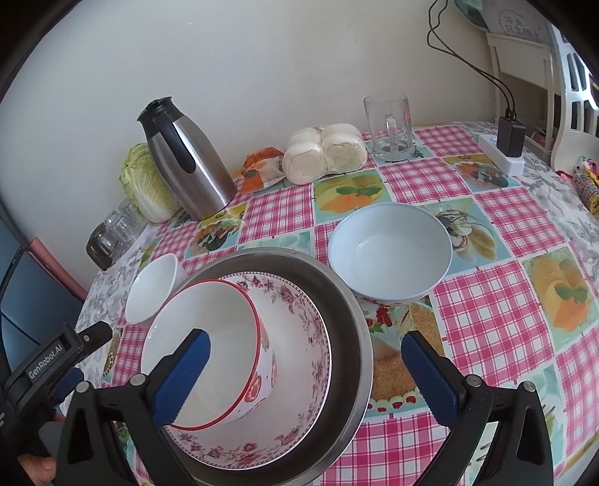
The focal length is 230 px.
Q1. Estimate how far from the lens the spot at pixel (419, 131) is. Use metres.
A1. Roughly 0.408 metres.

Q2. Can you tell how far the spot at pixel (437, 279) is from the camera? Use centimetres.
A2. It's roughly 16.1 centimetres from the lens.

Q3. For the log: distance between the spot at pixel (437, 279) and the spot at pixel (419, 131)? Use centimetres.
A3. Roughly 42.6 centimetres.

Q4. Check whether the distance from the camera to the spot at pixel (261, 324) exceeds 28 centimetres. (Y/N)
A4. N.

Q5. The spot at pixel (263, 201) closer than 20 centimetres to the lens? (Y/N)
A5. N.

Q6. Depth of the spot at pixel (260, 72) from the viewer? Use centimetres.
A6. Estimated at 38.7 centimetres.

